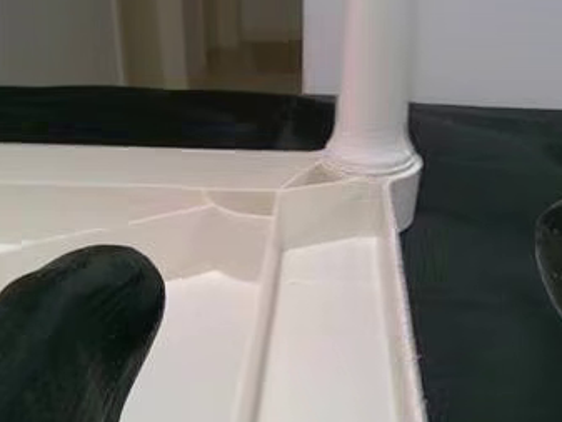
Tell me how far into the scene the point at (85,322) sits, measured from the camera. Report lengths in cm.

It's 7.9 cm away.

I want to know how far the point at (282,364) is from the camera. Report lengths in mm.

The camera is 228 mm from the point at (282,364).

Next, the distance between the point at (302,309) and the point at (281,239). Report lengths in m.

About 0.050 m.

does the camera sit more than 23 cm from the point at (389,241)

Yes.

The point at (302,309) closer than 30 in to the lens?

Yes.

